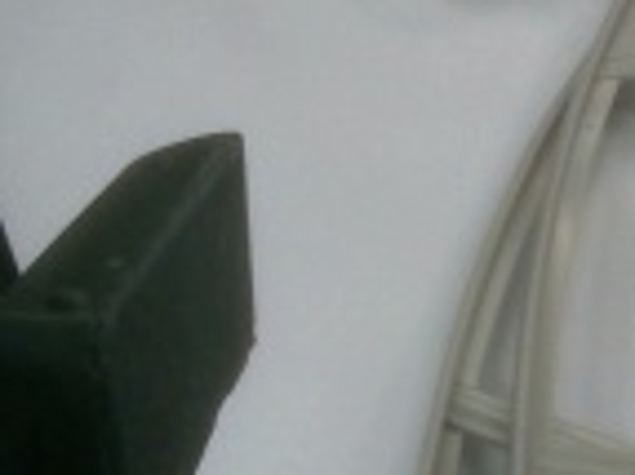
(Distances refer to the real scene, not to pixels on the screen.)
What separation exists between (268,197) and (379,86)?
45mm

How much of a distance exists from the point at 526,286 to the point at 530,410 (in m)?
0.039

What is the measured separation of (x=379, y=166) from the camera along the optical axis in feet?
0.865

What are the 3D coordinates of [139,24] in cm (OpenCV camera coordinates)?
(-5.5, -6.7, 31.0)

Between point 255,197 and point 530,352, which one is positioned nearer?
point 530,352

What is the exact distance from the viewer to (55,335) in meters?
0.071

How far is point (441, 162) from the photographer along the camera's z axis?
0.260m

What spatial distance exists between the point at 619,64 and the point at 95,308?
20.7cm

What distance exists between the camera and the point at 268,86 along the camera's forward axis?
28.6cm

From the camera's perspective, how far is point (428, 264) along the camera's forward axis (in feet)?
0.808

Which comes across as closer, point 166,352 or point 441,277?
point 166,352

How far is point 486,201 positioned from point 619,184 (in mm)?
35

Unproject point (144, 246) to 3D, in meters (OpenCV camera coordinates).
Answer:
(-0.013, 0.000, 0.080)

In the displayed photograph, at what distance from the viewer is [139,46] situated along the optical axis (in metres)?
0.306

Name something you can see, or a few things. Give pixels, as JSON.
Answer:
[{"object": "stacked hangers", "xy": [579, 148]}]

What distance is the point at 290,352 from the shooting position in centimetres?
24.4

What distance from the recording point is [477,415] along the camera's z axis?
0.715ft

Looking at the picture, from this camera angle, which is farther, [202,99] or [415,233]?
[202,99]
